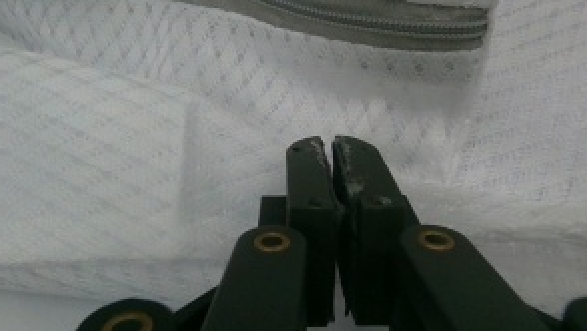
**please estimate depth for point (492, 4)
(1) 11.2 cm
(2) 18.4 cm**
1

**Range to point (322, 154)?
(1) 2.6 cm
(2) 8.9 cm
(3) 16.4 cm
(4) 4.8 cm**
2

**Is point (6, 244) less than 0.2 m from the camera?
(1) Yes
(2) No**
1

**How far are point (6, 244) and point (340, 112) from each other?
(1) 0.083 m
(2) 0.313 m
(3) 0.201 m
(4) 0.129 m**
1

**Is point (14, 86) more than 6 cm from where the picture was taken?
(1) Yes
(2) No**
1

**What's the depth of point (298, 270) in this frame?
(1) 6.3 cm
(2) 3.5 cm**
1

